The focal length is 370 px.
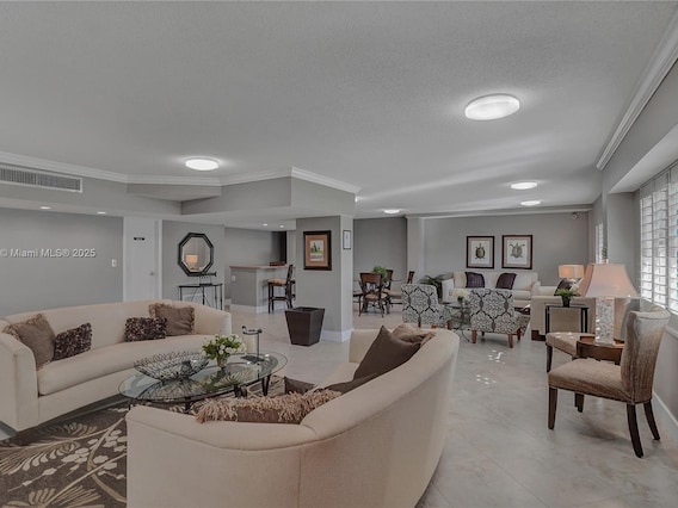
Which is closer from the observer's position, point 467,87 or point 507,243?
point 467,87

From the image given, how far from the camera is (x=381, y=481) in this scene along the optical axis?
145cm

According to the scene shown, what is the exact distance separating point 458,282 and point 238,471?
8827 millimetres

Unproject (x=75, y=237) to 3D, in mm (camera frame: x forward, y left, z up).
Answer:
(5399, 3976, 244)

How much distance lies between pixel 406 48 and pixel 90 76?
1.92 metres

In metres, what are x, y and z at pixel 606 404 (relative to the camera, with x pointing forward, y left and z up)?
(3.49, -2.46, -1.39)

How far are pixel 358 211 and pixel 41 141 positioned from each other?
6635 millimetres

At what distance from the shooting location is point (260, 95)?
8.29ft

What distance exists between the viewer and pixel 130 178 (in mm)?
5073

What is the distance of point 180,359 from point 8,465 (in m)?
1.28

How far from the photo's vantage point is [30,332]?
10.0 ft

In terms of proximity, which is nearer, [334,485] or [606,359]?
[334,485]

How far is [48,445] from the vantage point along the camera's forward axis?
2.64 m

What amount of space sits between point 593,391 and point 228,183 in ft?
15.7

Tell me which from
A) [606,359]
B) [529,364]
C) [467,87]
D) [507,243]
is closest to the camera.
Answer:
[467,87]

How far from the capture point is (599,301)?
342cm

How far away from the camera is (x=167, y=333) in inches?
166

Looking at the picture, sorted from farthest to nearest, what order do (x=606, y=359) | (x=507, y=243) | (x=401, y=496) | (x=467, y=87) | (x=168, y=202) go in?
(x=507, y=243)
(x=168, y=202)
(x=606, y=359)
(x=467, y=87)
(x=401, y=496)

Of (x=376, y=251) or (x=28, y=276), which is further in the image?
(x=376, y=251)

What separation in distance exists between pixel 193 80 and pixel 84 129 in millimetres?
1565

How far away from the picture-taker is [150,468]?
1367 millimetres

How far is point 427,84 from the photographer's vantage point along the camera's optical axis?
2.40 m

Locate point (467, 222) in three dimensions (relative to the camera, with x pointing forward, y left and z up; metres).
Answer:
(10.01, -3.42, 0.85)
